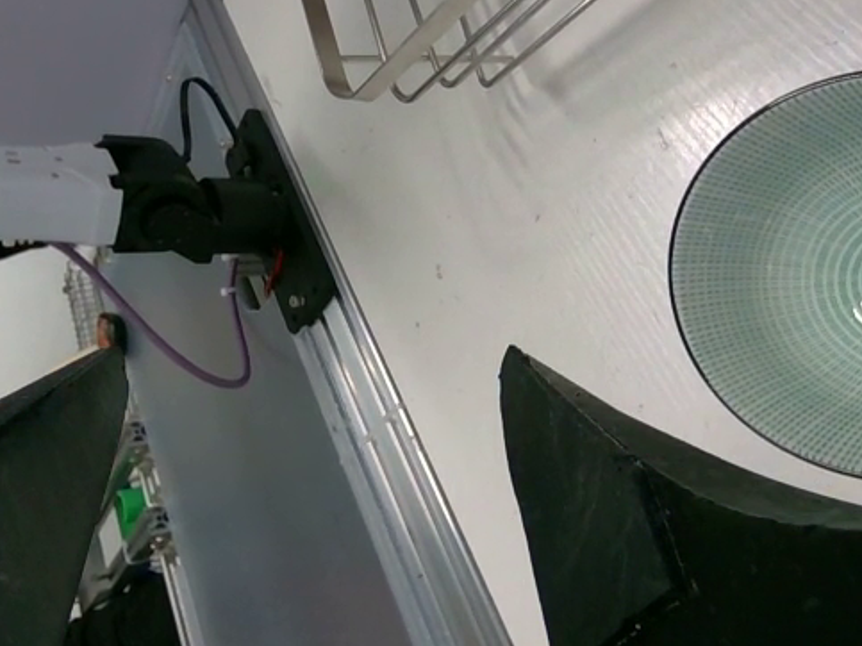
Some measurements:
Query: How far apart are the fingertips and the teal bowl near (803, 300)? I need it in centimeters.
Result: 17.4 centimeters
